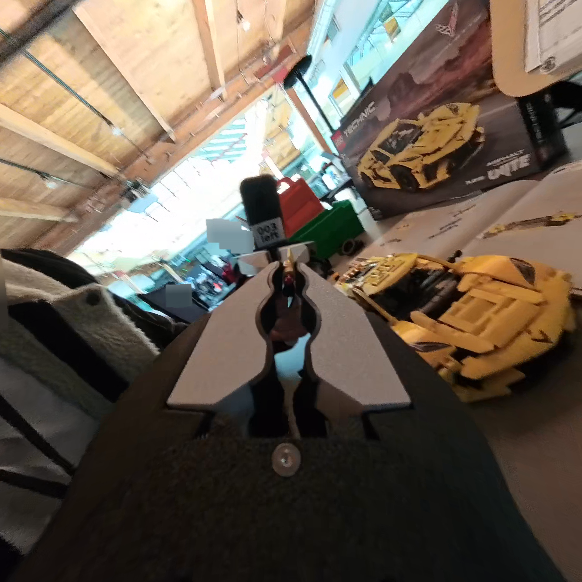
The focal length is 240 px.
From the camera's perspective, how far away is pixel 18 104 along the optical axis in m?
2.640

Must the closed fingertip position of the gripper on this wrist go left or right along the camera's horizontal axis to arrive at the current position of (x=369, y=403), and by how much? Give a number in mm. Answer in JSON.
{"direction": "right", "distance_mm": 21}

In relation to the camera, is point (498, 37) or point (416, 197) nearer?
point (498, 37)

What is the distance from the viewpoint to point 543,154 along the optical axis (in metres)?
0.350

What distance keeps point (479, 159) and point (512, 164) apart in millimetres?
47

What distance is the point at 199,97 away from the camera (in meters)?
4.521

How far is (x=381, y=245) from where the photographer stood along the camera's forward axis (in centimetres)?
51.6

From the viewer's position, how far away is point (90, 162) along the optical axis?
11.935 ft

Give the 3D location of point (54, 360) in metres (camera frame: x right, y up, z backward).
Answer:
(-0.256, -0.075, -0.264)

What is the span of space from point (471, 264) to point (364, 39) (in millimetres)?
6409

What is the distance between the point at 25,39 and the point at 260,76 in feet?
12.789

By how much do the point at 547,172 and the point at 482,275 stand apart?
29.3 cm

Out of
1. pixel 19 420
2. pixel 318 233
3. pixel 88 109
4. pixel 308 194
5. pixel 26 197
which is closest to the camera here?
pixel 19 420

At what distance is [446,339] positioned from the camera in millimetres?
184

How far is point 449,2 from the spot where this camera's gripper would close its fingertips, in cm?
45.1

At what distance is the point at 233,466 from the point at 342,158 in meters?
0.734

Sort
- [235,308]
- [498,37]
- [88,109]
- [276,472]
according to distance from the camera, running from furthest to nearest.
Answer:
[88,109] → [498,37] → [235,308] → [276,472]

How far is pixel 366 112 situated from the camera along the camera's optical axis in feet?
1.690

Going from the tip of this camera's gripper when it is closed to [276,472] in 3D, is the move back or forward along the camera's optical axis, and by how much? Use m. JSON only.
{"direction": "back", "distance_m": 0.104}

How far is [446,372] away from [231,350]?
0.157m

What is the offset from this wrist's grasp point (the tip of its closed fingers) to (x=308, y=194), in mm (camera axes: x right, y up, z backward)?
(90, 485, -1112)

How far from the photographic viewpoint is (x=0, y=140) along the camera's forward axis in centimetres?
282.2

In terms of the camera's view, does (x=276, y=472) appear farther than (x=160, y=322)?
No

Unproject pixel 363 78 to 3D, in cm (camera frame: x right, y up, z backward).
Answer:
(146.6, 430.1, -495.3)

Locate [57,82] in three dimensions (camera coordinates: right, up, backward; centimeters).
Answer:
(-259.0, 231.2, -270.4)

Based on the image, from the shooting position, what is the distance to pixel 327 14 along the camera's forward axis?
3.566 meters

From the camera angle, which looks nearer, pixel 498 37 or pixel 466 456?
pixel 466 456
